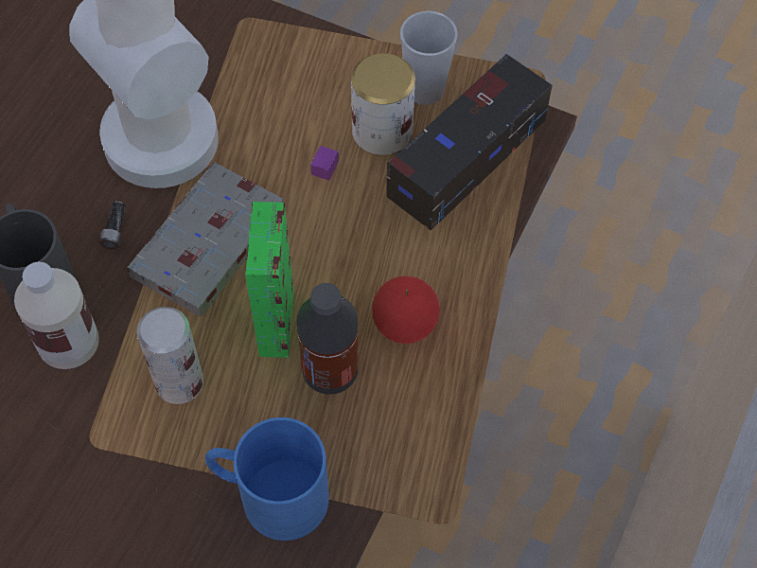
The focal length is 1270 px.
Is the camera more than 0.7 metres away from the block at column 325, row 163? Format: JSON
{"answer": true}
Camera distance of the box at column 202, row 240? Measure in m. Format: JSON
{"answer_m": 1.5}
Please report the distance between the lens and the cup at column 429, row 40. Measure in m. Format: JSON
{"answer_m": 1.6}
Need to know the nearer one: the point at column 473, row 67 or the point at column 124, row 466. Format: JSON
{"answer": "point at column 124, row 466"}
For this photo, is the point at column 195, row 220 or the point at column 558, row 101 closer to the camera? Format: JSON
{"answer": "point at column 195, row 220"}
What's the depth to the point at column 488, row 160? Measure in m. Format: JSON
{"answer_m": 1.5}
